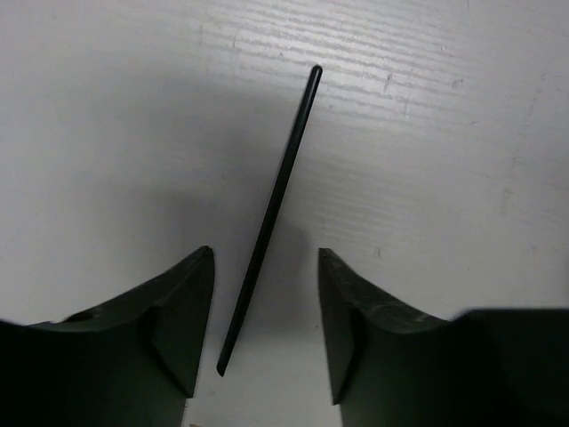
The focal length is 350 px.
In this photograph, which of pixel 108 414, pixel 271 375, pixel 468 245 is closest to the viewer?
pixel 108 414

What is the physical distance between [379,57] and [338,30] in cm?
2.0

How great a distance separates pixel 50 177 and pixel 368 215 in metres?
0.148

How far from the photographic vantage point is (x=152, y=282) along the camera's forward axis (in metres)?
0.102

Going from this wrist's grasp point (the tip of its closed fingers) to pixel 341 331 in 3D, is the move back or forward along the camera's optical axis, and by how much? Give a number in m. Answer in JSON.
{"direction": "back", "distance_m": 0.062}

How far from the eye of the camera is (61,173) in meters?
0.158

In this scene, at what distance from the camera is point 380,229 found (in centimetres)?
16.8

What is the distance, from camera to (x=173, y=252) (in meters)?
0.171

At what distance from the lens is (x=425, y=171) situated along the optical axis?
0.521ft

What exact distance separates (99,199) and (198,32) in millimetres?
87

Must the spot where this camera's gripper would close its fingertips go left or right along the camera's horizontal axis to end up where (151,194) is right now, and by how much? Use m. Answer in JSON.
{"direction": "left", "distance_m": 0.053}

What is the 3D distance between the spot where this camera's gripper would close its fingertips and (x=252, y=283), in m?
0.032

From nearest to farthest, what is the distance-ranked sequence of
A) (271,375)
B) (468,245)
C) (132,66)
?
(132,66) < (468,245) < (271,375)

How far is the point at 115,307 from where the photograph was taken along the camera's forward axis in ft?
0.271

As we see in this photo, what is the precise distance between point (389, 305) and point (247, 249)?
96 mm

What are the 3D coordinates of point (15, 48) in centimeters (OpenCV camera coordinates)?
(-10.6, -6.8, 14.0)

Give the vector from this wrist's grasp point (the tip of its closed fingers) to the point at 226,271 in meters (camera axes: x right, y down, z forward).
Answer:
(-0.020, 0.011, 0.025)

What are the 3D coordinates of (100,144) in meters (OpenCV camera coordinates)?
(-0.078, -0.032, 0.153)

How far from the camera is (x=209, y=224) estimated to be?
6.55 inches

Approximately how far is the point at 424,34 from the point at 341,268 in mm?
102

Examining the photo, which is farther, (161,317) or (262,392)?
(262,392)

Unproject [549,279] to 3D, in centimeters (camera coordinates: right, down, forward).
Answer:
(14.1, 3.3, 17.8)

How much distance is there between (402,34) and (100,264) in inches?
6.79

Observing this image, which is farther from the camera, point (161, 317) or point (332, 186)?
point (332, 186)

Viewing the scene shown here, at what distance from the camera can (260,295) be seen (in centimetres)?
18.0

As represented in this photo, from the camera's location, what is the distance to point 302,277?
6.95 inches

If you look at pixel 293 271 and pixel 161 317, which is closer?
pixel 161 317
